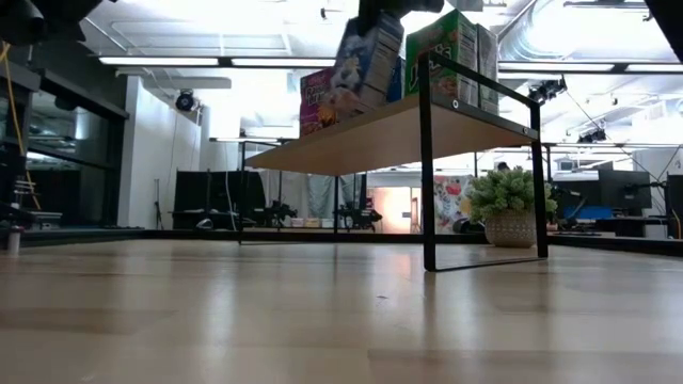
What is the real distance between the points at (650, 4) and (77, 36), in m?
0.682
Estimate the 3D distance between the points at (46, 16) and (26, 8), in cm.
1.8
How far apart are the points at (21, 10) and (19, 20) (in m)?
0.012
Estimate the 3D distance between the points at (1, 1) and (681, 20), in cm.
73.9
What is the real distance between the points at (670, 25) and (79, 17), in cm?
69.3
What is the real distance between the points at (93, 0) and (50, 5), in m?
0.045
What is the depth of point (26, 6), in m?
0.396
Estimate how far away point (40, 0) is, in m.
0.397
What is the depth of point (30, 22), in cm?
40.7
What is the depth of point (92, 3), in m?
0.415
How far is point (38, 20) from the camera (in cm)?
41.8
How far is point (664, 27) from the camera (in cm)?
39.8
